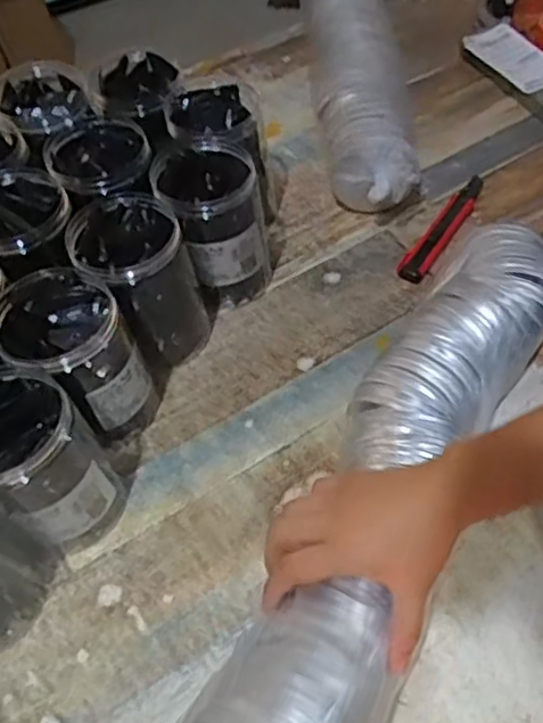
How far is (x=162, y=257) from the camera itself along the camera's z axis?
610 millimetres

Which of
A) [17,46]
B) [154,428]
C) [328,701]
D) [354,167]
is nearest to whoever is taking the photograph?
[328,701]

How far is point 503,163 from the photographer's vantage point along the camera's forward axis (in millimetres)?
797

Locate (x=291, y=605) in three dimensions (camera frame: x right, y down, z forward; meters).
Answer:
(0.014, 0.154, 0.422)

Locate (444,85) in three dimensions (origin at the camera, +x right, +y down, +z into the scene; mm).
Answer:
(233, -367, 886)

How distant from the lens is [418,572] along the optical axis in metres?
0.40

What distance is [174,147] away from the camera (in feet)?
2.20

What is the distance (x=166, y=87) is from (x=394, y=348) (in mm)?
393

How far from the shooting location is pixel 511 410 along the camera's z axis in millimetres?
623

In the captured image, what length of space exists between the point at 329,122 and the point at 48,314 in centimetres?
37.2

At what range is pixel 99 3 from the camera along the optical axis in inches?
89.92

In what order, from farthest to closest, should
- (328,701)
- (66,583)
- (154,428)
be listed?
(154,428) → (66,583) → (328,701)

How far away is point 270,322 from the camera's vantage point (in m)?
0.71

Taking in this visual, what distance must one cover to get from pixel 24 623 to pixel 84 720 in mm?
94

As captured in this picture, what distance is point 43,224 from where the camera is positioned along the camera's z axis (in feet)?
2.11

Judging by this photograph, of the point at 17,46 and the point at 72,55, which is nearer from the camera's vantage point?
the point at 17,46

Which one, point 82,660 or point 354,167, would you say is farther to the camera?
point 354,167

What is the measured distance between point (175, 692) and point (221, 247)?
0.39m

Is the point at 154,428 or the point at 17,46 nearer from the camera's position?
the point at 154,428

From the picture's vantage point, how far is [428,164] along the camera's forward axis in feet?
2.74

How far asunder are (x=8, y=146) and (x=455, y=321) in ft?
1.54

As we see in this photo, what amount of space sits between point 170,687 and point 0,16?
2.01 m

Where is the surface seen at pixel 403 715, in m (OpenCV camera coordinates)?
(0.100, 0.267, 0.486)
